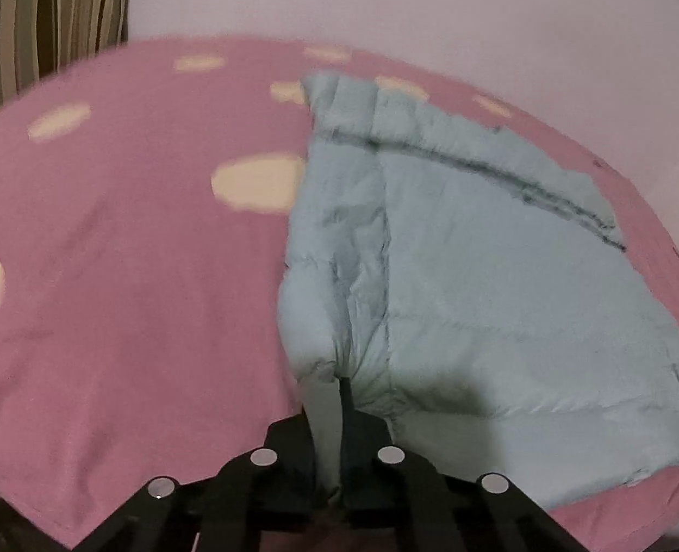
- How do point (169,205) and point (504,345) compare, which is closer to the camera?
- Point (504,345)
- From the camera, how far is point (244,79)?
- 46.9 cm
- which one closer to camera, point (63,210) or point (582,234)?
- Point (63,210)
- please estimate depth for point (369,162)
- 27.4 cm
- Quick one: depth of point (203,179)?
- 26.6 cm
